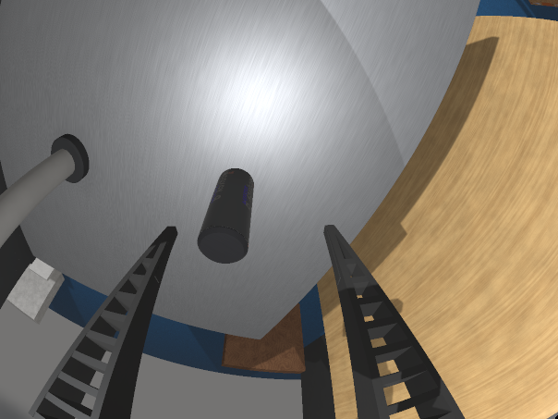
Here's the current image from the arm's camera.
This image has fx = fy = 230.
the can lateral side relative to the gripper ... left
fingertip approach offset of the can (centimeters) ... 8
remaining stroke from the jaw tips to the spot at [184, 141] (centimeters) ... 20
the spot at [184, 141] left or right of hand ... left
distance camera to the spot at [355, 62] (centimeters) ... 24
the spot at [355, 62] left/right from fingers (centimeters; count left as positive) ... -12
